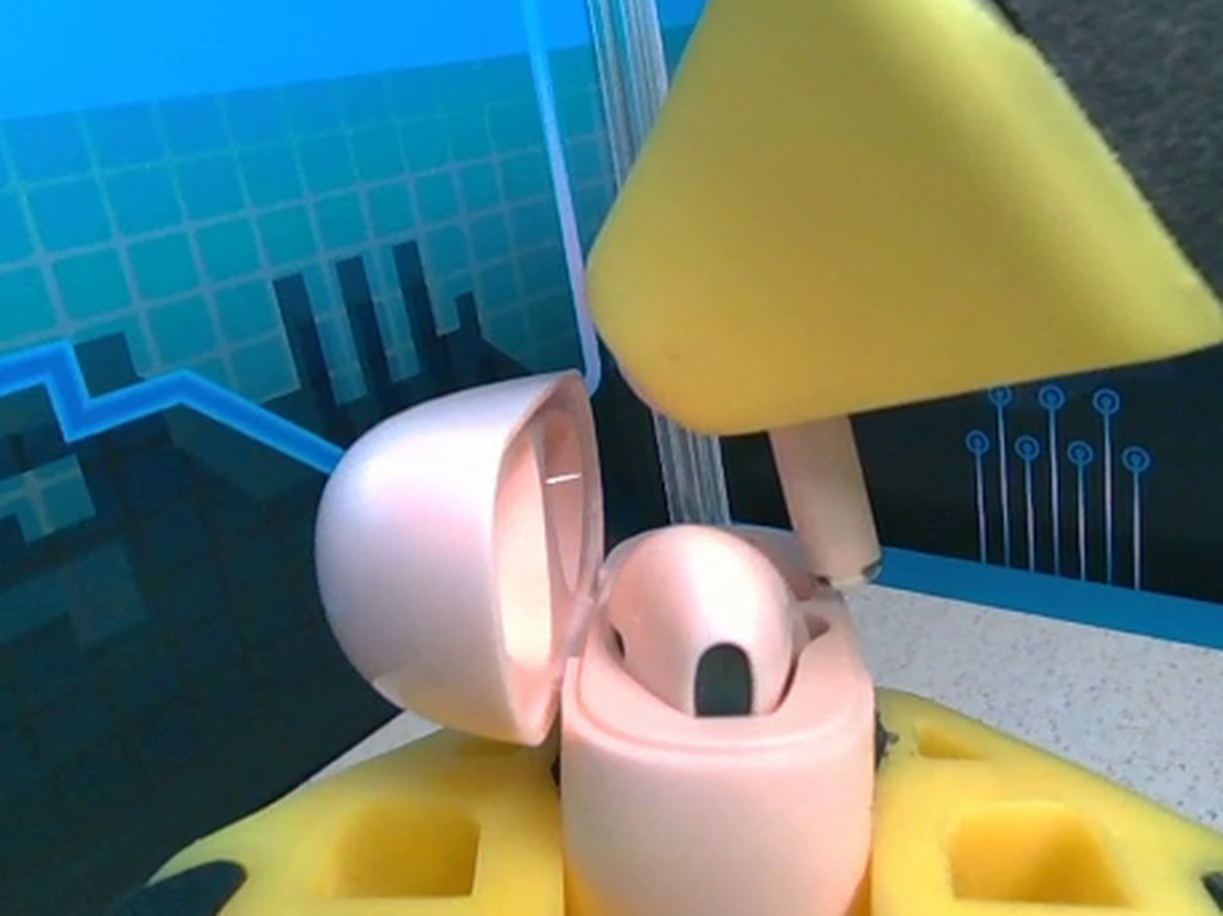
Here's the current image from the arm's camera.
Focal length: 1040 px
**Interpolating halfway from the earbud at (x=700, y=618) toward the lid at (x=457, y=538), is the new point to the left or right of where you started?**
left

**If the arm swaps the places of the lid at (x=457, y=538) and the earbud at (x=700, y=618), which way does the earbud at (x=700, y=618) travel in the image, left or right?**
left

